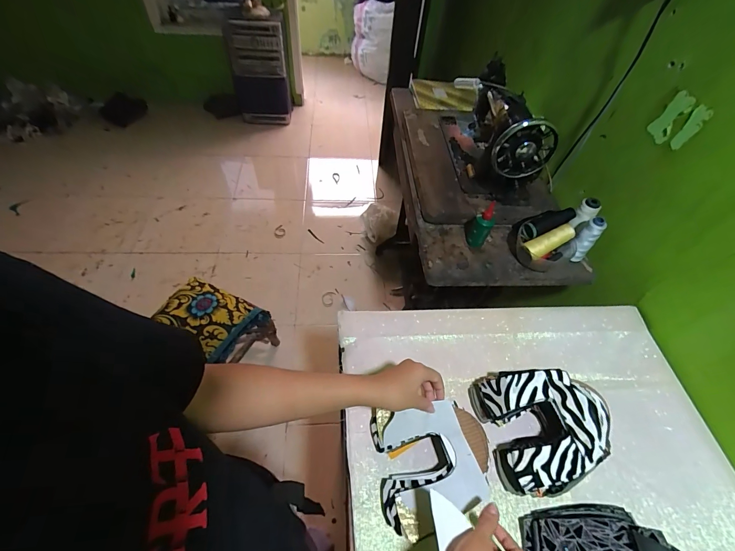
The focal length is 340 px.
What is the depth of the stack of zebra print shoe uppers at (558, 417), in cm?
52.4
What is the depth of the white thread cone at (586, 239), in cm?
74.3
